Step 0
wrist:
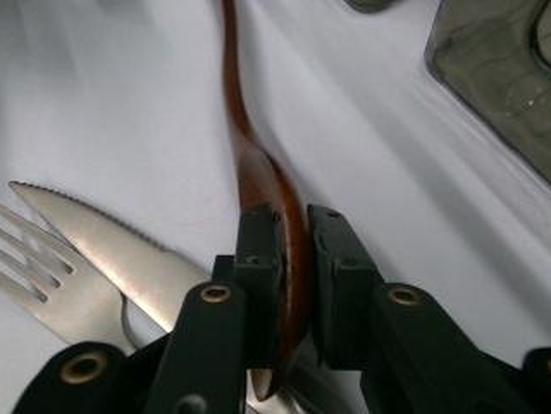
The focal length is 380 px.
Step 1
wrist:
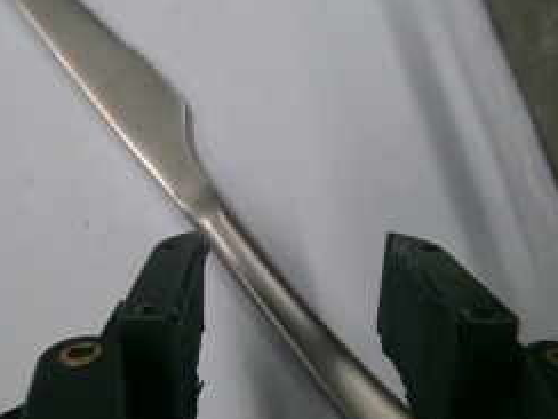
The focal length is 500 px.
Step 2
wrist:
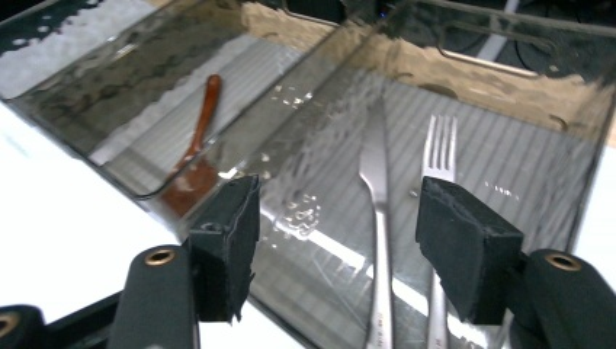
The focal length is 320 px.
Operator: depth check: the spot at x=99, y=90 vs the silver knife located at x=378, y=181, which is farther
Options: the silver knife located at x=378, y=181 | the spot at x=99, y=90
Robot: the spot at x=99, y=90
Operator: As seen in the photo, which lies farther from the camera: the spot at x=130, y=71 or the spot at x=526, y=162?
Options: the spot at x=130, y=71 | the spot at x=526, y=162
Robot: the spot at x=130, y=71
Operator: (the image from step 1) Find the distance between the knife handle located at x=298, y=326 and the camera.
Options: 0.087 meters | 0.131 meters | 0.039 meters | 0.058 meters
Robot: 0.131 meters
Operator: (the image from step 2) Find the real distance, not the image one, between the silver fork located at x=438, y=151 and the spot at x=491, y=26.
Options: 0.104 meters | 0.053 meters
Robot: 0.104 meters
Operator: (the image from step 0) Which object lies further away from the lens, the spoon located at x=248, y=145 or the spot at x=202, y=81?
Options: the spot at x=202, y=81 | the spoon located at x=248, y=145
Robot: the spot at x=202, y=81
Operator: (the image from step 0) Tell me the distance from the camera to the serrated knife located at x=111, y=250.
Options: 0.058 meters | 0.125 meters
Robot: 0.125 meters
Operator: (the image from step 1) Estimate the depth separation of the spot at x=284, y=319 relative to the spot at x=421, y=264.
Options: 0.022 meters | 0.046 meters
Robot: 0.046 meters
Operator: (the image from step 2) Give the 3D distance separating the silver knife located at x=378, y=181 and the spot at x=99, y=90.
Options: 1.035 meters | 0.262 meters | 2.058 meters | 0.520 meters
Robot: 0.262 meters
